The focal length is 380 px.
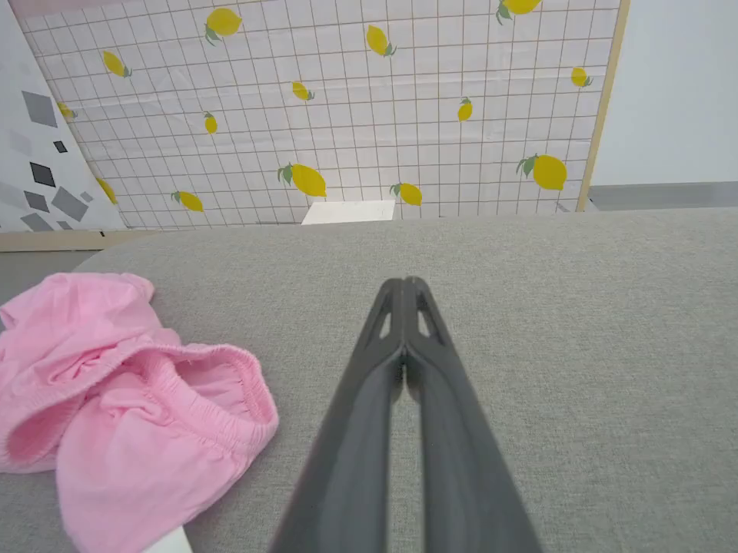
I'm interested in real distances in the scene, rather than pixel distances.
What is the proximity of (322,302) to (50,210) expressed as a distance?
1.110m

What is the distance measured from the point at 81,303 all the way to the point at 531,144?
80.4 cm

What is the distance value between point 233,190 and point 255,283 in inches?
26.18

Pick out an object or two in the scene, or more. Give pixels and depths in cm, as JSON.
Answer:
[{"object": "gathered elastic waistband", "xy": [207, 362], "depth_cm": 25.8}]

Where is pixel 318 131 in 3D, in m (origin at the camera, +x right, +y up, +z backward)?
(-0.111, 0.318, -0.825)

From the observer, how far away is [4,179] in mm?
990

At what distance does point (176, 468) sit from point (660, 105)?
1146 millimetres

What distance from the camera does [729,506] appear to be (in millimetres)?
169

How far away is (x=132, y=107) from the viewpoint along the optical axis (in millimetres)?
840

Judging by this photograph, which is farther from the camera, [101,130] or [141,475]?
[101,130]

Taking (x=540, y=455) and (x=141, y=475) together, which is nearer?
(x=141, y=475)

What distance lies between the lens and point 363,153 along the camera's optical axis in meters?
0.842

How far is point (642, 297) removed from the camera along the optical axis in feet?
0.928

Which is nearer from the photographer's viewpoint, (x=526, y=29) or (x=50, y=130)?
(x=526, y=29)

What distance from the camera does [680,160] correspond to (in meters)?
0.917

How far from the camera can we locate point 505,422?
21.9 cm

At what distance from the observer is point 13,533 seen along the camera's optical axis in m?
0.212

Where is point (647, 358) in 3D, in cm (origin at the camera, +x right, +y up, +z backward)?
(18.3, -5.4, -23.9)
